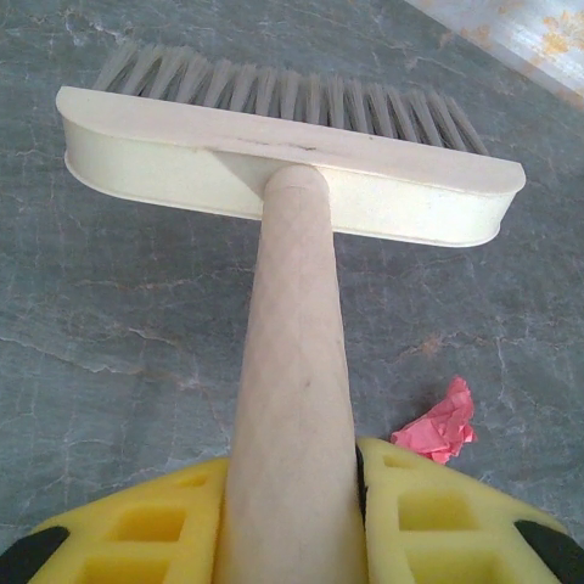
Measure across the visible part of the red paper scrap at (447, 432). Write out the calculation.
Physical size ≈ 2.6 cm
Edges: (428, 411), (461, 447)
Size in pixels = sqrt((461 - 428)^2 + (447 - 411)^2) = 49 px
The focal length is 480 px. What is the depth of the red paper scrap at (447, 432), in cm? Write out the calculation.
Depth = focal length * physical size / size in pixels = 480 * 2.6 / 49 = 25.5 cm
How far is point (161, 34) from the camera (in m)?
0.309
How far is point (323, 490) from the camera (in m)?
0.073
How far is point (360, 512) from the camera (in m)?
0.075
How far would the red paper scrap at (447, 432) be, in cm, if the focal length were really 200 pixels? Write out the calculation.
Depth = focal length * physical size / size in pixels = 200 * 2.6 / 49 = 10.6 cm
